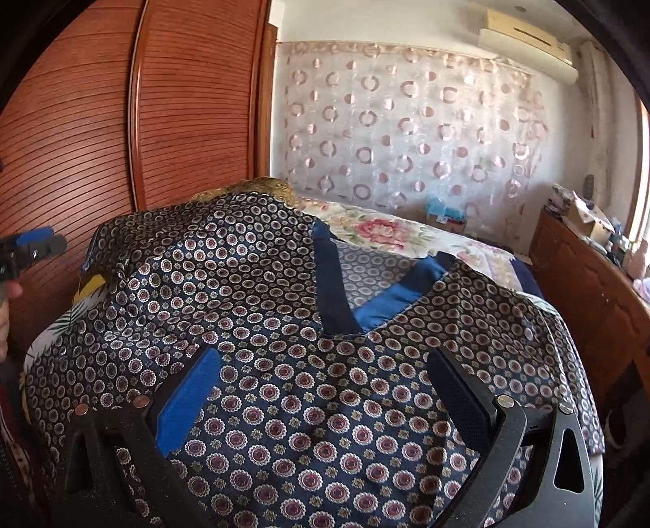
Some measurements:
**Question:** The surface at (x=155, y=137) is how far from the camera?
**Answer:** Roughly 55.7 centimetres from the viewpoint.

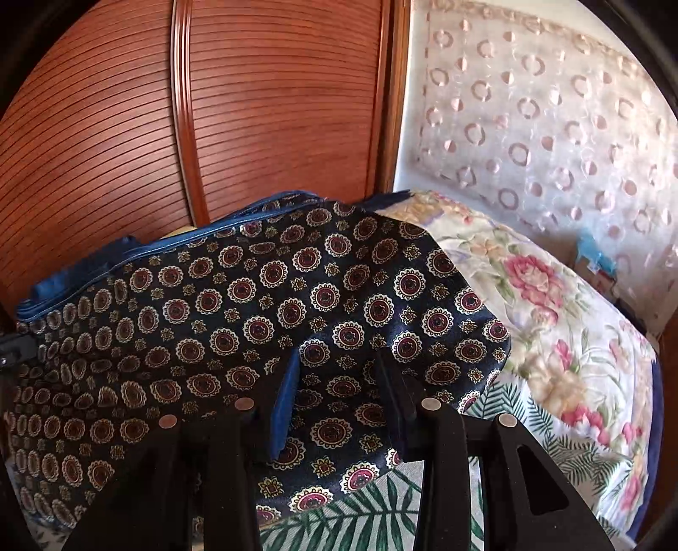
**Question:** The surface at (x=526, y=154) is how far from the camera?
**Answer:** Roughly 107.3 centimetres from the viewpoint.

